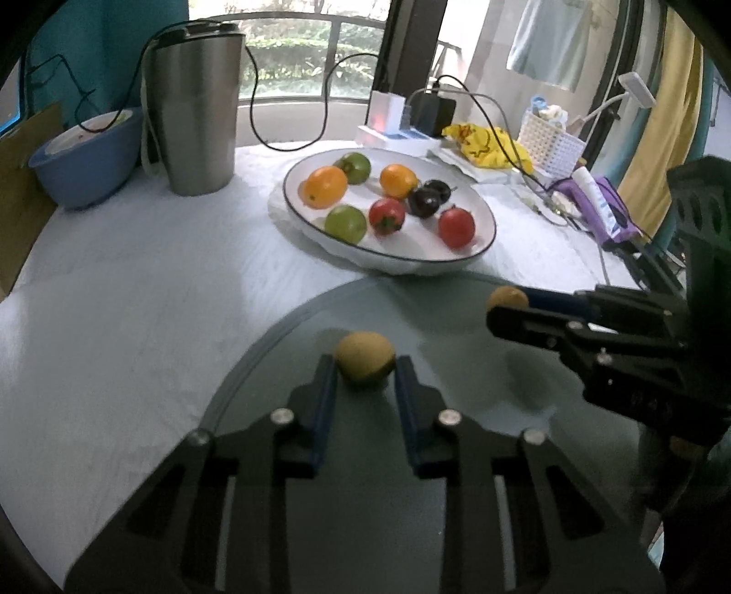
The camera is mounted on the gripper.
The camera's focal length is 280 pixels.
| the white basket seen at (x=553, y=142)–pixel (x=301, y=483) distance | 20.9 inches |
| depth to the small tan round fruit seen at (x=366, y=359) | 4.5 inches |
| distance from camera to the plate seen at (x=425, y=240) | 8.4 inches |
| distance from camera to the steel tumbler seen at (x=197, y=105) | 6.1 inches |
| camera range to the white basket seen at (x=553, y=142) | 13.1 inches |
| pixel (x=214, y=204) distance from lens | 8.4 inches |
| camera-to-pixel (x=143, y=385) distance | 4.1 inches |
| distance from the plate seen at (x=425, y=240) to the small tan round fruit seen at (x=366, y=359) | 5.1 inches |
